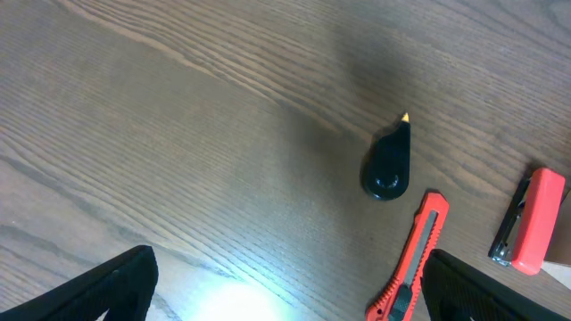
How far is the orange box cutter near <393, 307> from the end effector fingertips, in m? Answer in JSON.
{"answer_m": 0.230}
